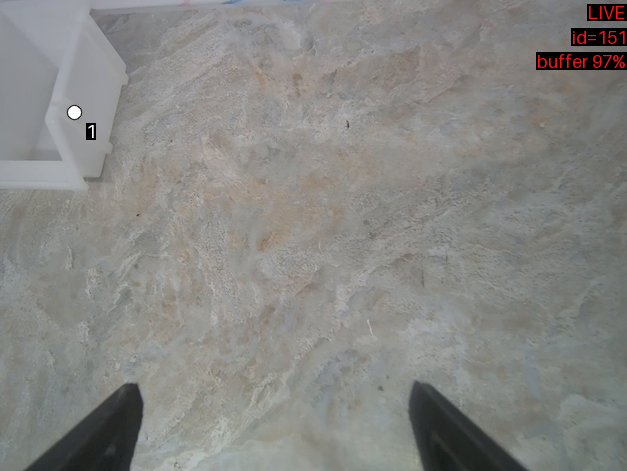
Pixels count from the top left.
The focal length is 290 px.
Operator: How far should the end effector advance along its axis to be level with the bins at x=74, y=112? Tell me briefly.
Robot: 25.5 centimeters.
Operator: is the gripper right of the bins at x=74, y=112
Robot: Yes
